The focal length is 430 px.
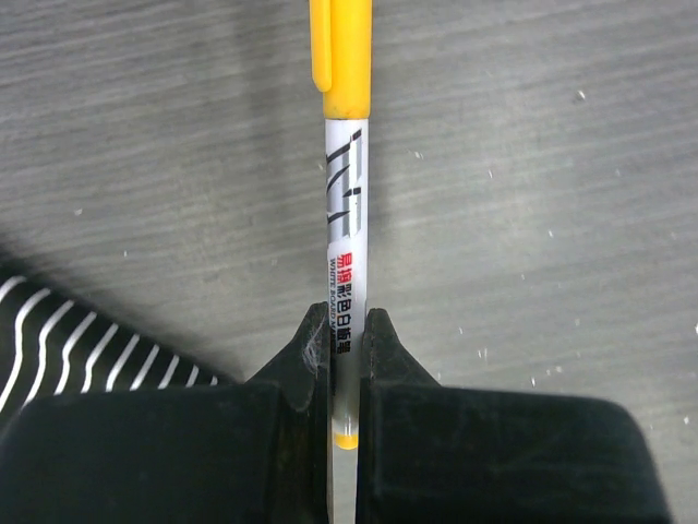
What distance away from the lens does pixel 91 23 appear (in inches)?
5.22

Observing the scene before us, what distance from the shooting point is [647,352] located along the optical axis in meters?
0.204

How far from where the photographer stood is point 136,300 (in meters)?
0.177

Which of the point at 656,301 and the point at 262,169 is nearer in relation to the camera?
the point at 262,169

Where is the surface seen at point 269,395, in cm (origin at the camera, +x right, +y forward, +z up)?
(-0.7, 3.8, -1.2)

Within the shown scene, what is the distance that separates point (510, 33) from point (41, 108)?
0.522 ft

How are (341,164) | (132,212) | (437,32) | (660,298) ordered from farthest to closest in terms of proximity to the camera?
(660,298) → (132,212) → (437,32) → (341,164)

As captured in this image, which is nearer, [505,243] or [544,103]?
[544,103]

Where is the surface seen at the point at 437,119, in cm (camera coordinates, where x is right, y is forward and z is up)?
(3.1, 15.1, 5.1)

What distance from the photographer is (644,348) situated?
20.3cm

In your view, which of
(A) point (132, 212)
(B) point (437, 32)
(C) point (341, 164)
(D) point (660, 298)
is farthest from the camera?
(D) point (660, 298)

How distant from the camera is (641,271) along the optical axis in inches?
7.21

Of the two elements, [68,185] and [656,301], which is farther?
[656,301]

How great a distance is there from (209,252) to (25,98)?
0.257 ft

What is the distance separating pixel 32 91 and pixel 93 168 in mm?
29

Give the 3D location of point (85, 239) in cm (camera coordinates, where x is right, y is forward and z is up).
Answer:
(-10.2, 16.4, 0.9)

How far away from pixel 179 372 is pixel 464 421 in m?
0.166

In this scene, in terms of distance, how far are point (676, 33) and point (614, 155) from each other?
0.042m

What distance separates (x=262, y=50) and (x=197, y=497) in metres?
0.137

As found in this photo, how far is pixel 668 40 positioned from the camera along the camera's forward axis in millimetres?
143

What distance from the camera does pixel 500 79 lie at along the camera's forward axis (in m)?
0.146

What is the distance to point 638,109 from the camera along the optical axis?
15.3 centimetres

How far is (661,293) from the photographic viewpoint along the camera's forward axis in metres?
0.189
